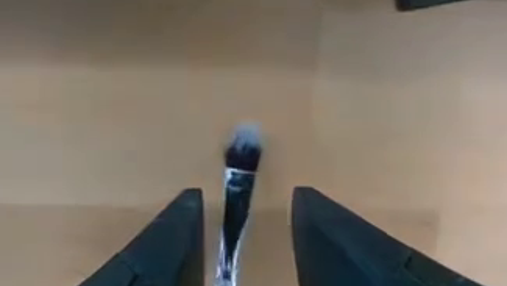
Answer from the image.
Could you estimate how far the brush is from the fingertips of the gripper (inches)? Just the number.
0.6
